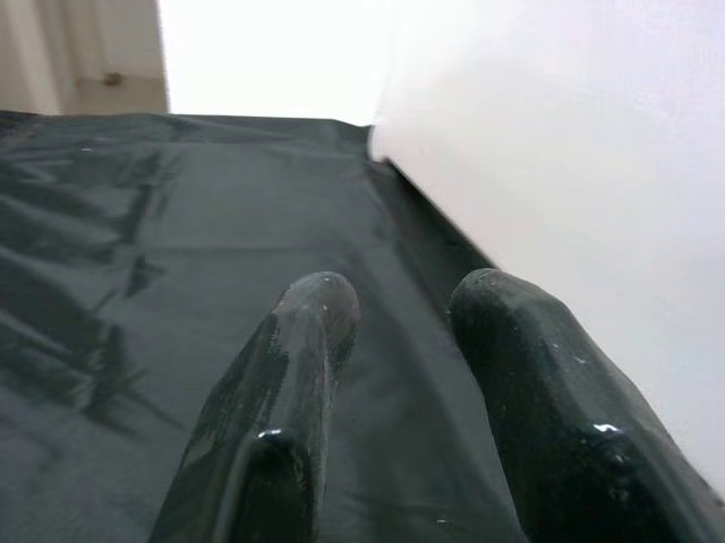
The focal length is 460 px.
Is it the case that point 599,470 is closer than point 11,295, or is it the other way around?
point 599,470

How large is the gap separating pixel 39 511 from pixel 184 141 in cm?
38.7

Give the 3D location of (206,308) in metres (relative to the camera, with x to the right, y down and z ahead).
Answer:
(-0.090, 0.020, 0.258)

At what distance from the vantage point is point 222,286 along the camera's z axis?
27.7cm

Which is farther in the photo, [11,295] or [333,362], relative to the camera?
[11,295]

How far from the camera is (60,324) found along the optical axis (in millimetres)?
231

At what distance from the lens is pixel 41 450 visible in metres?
0.172

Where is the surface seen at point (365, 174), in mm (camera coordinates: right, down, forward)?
(-1, -101, 468)

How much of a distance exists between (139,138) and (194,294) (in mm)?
269

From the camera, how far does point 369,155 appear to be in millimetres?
510

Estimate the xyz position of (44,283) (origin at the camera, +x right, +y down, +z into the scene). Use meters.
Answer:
(-0.182, 0.005, 0.256)

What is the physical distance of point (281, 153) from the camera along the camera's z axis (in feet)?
1.571

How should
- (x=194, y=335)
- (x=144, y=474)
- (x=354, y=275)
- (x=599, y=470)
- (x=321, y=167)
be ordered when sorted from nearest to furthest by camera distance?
(x=599, y=470)
(x=144, y=474)
(x=194, y=335)
(x=354, y=275)
(x=321, y=167)

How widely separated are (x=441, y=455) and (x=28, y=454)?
0.163m

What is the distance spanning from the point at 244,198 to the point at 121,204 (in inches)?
3.63

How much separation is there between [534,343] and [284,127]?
1.662ft

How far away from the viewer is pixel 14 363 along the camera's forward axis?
0.207 m

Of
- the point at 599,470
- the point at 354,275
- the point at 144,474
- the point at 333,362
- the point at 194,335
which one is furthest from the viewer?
the point at 354,275

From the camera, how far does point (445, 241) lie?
1.231 feet

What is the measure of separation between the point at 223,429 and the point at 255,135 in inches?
19.25

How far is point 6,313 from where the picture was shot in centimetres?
23.2

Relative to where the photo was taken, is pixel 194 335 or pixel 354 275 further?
pixel 354 275

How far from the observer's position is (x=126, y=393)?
7.94 inches
